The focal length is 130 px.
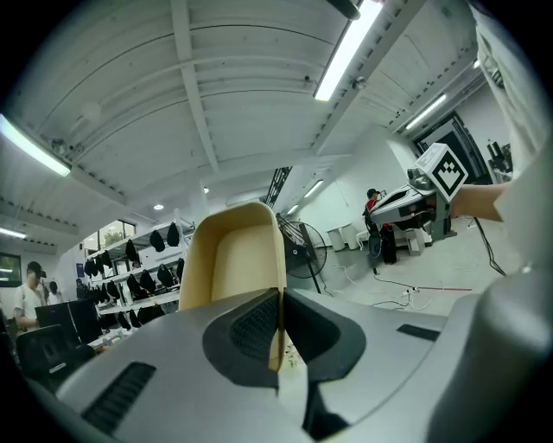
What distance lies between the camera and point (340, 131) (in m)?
2.21

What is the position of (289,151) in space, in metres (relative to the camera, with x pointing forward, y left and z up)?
(2.503, -0.252, 1.451)

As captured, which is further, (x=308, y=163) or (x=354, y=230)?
(x=354, y=230)

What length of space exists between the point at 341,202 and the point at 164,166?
4372 millimetres

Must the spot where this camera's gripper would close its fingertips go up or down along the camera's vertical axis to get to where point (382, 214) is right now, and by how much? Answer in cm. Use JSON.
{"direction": "up", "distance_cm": 6.9}

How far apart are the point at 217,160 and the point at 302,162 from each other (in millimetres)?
1728

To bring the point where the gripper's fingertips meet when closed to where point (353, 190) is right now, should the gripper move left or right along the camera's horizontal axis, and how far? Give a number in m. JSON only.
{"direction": "right", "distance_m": 2.082}

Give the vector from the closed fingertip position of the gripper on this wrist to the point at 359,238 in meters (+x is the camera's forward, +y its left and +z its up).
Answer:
(2.966, -2.140, -0.377)

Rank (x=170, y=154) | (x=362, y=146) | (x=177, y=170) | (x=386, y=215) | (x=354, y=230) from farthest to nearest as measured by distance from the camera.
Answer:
(x=354, y=230)
(x=362, y=146)
(x=177, y=170)
(x=170, y=154)
(x=386, y=215)

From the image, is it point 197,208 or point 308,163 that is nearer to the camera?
point 197,208

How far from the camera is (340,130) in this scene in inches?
86.11

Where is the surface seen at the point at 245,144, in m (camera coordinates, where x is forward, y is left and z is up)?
(2.012, 0.545, 1.319)

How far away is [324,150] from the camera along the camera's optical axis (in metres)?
2.70

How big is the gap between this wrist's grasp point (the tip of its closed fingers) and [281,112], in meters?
2.22

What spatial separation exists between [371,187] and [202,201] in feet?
11.95

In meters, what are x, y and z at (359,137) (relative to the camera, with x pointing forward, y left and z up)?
(2.518, -1.981, 2.048)

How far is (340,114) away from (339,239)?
3410 millimetres

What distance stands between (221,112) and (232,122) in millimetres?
222

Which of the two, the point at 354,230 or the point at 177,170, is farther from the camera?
the point at 354,230

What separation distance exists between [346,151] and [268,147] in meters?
2.08

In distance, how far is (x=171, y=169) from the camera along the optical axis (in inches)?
70.88

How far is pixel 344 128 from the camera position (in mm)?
2160

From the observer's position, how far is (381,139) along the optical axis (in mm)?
2125

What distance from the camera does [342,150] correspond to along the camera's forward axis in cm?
285.5

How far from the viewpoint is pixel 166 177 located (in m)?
1.92

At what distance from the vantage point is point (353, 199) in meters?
3.32

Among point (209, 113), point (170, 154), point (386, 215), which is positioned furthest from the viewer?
point (170, 154)
